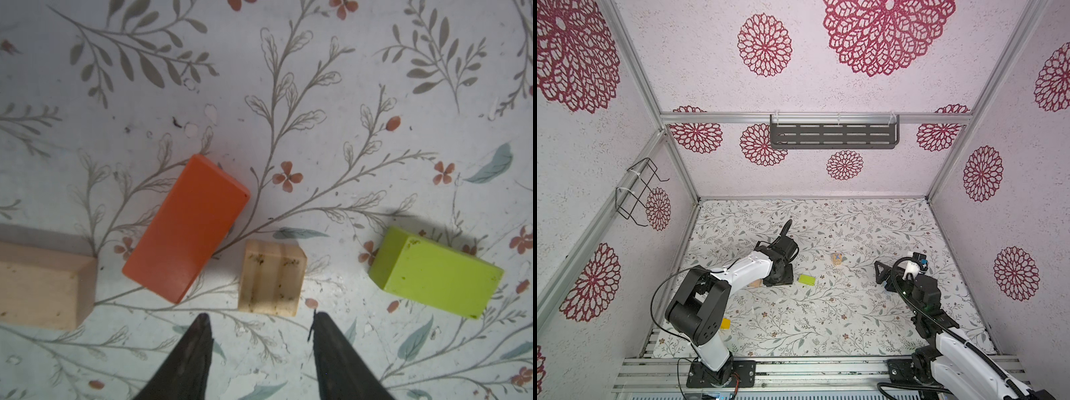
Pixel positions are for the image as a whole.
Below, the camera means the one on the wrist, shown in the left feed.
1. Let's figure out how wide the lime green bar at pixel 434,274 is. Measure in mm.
roughly 30 mm
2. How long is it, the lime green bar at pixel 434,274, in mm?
roughly 62 mm
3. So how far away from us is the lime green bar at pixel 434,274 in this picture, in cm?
roughly 11.3 cm
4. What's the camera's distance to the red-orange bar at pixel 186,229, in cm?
roughly 9.9 cm
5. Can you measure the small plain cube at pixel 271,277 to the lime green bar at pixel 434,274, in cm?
roughly 8.2 cm
